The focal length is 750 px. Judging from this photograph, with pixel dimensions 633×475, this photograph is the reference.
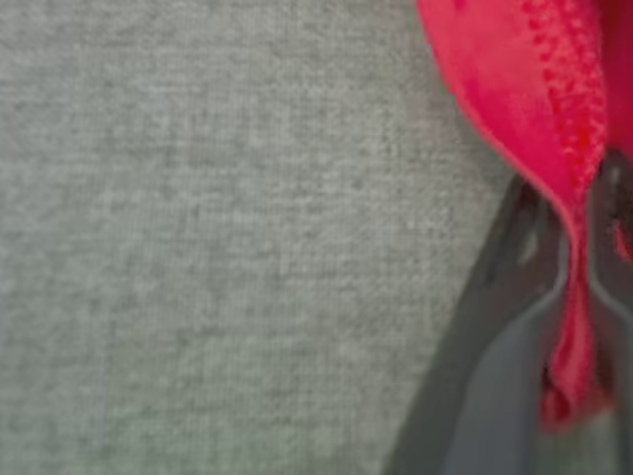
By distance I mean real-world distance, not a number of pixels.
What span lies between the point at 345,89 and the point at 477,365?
4.2 cm

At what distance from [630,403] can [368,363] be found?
0.104 feet

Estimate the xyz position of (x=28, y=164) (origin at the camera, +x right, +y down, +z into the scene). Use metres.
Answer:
(-0.034, -0.009, 0.104)

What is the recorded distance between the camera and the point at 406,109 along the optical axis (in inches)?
3.72

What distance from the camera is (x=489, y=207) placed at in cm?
8.9

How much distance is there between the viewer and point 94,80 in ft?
0.344

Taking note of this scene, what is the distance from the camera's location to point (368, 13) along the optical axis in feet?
0.325

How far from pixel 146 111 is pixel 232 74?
0.037 ft

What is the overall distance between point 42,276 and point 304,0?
4.5 centimetres

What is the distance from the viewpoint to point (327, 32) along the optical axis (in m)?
0.100

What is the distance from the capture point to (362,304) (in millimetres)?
90

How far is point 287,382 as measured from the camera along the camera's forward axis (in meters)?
0.091

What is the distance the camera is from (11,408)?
97 millimetres

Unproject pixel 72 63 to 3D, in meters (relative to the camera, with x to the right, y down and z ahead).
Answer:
(-0.030, -0.023, 0.106)

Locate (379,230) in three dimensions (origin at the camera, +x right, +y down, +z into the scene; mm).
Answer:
(7, -1, 92)

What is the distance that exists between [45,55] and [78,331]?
1.43 inches

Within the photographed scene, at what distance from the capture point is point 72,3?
0.108m
